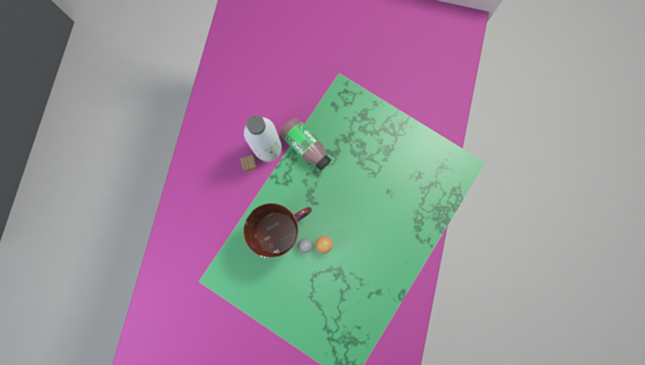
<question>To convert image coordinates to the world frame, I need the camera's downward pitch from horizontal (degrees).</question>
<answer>81 degrees</answer>
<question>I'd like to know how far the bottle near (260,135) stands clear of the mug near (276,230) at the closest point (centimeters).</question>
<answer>9 cm</answer>
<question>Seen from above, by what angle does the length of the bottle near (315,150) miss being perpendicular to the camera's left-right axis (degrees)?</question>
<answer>44 degrees</answer>
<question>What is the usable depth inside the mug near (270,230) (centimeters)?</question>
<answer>10 cm</answer>
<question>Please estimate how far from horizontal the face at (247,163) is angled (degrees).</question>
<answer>1 degree</answer>
